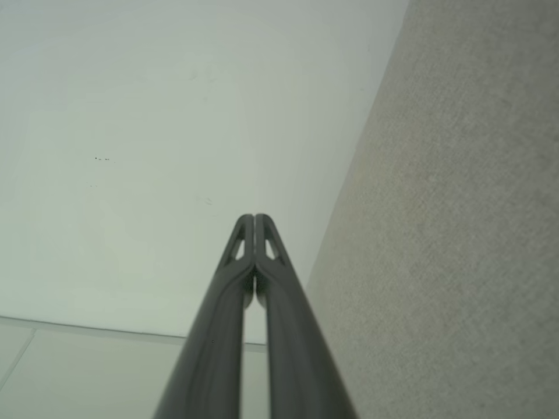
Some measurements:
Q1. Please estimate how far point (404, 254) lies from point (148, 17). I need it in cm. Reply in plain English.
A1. Roughly 54.2 cm.

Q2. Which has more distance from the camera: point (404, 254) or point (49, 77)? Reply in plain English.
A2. I think point (49, 77).

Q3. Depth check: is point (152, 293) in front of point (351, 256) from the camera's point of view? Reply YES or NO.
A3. NO

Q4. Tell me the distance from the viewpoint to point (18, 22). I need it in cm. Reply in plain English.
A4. 44.2 cm or so.

